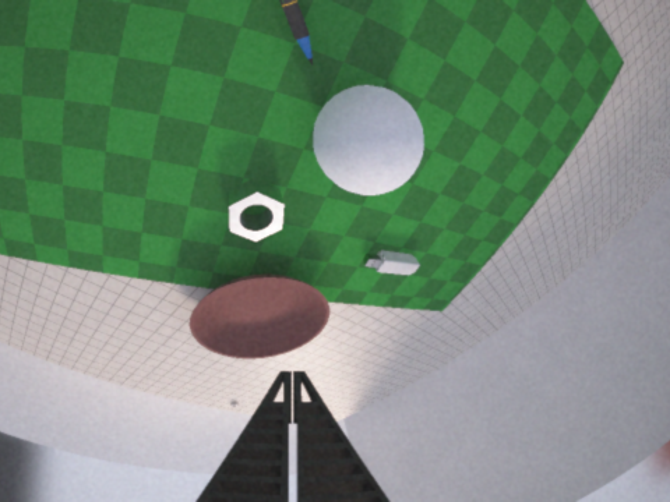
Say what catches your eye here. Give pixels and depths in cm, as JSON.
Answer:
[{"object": "nut", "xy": [258, 221], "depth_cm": 21.1}, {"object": "ball", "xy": [367, 140], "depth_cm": 14.1}, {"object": "bowl", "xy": [258, 317], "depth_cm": 28.7}, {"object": "plug", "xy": [392, 262], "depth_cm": 26.8}]

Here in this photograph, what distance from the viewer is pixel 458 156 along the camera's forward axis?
8.91 inches

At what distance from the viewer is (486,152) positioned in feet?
0.754

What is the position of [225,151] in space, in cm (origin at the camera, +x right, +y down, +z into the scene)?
(-6.1, -5.7, 17.9)

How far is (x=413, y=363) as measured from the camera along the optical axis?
1.556 ft

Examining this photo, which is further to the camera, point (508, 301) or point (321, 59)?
point (508, 301)

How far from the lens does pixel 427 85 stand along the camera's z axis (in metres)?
0.182

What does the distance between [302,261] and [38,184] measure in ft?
0.645

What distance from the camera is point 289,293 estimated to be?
0.901 ft

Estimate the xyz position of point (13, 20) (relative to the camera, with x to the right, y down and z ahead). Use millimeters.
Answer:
(-153, -117, 83)

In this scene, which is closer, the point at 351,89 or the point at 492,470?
the point at 351,89

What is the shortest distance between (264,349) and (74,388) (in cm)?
222.1

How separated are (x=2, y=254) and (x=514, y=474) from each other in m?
0.693

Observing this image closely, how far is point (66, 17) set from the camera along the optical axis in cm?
9.7

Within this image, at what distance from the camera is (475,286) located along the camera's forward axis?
365 mm

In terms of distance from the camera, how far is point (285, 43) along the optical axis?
14.6 centimetres

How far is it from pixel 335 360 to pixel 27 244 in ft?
1.136
